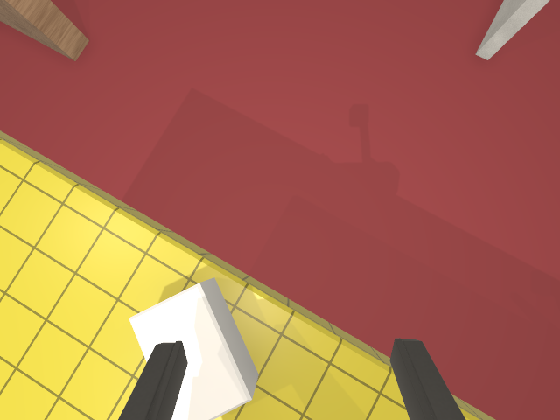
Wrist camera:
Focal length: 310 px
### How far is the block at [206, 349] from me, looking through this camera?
0.121 m

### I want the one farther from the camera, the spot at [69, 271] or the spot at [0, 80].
the spot at [0, 80]

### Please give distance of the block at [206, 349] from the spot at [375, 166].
1.029 m

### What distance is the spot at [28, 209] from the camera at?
0.160 m

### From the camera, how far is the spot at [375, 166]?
1.063 m

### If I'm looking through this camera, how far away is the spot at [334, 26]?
1.138 m

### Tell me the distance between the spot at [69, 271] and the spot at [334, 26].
1.254 m

